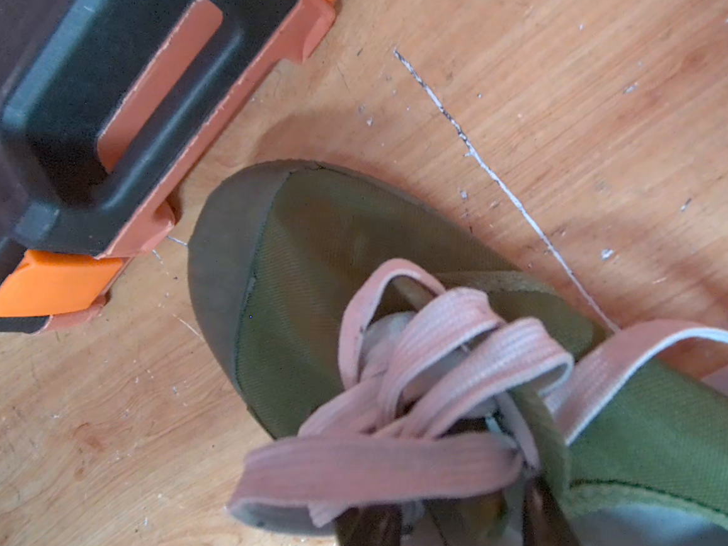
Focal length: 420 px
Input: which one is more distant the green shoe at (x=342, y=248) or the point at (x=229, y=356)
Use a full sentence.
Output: Ranking the green shoe at (x=342, y=248) and the point at (x=229, y=356) by depth, the farther comes out as the point at (x=229, y=356).
